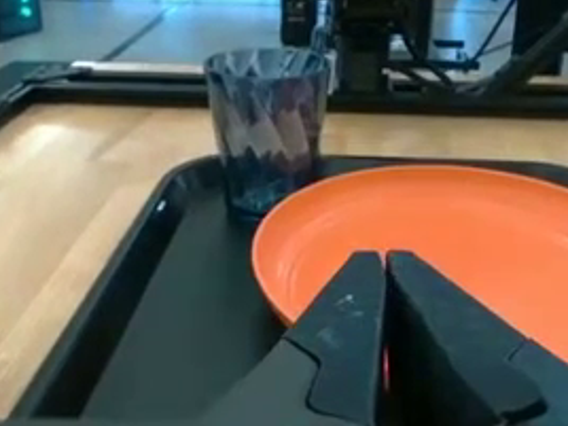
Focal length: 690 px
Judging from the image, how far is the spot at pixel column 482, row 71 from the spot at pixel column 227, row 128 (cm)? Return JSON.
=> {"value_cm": 52.5}
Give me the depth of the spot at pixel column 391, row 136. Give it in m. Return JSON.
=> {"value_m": 0.673}
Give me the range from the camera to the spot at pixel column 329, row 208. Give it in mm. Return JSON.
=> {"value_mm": 466}
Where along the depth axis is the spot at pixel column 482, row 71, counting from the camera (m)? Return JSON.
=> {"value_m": 0.893}
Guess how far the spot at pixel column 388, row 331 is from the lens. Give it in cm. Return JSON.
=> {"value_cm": 8.9}
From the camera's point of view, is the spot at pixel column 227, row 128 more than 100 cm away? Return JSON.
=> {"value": false}
